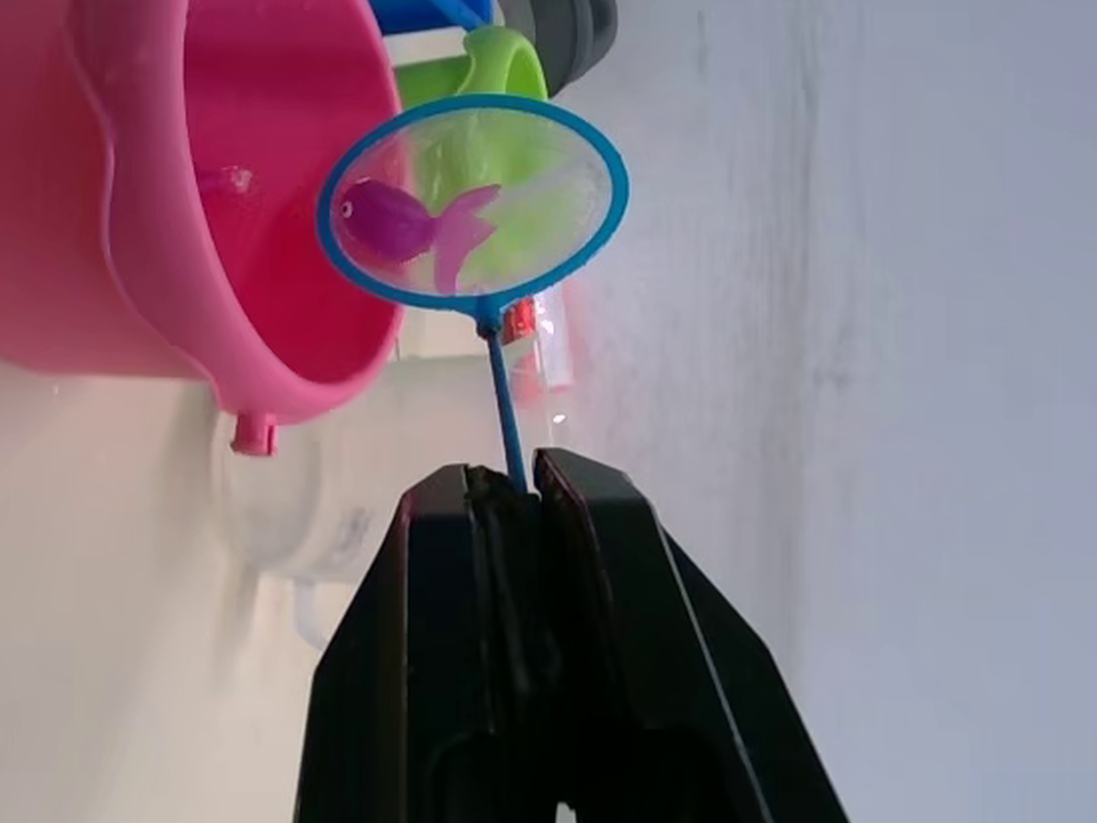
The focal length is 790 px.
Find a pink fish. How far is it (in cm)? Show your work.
Pixel: (384, 216)
Edge pixels: (351, 235), (485, 240)
Span in the image = √((485 − 351)² + (240 − 235)²) = 134 px
True span ≈ 3.1 cm
Depth = focal length × true span / span in the image = 790 × 3.1 / 134 = 18.3 cm
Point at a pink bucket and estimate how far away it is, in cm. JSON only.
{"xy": [108, 280], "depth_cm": 14.5}
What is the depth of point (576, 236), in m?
0.18
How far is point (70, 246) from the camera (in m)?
0.14
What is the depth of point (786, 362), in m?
0.67
